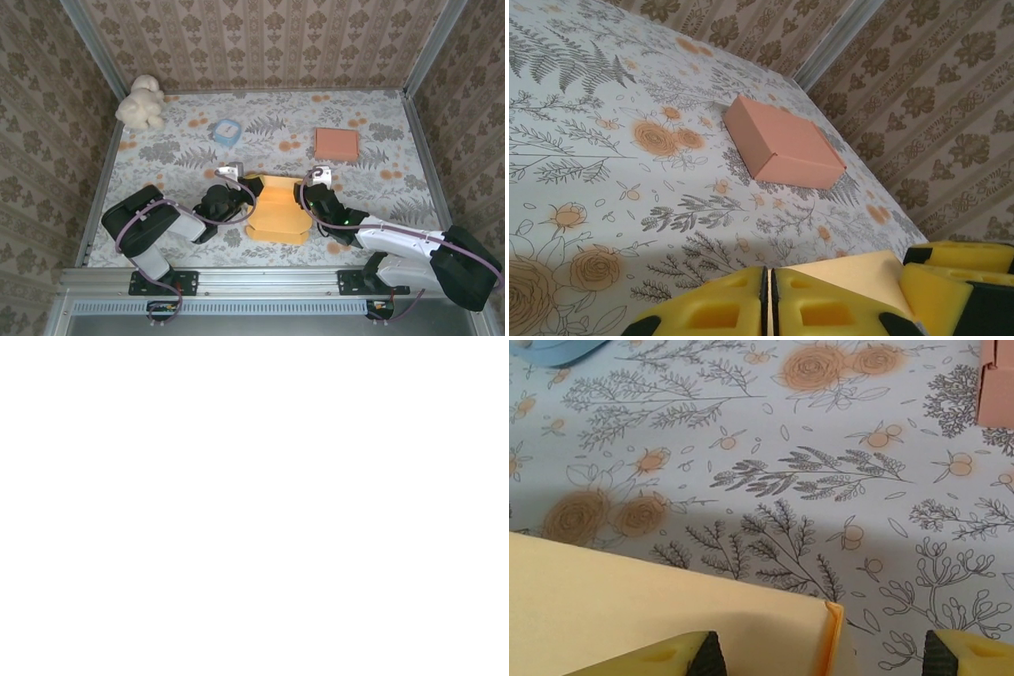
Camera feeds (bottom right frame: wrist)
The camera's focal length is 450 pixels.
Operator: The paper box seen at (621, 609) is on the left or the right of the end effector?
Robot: left
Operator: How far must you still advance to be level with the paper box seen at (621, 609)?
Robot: Estimated 0.6 in.
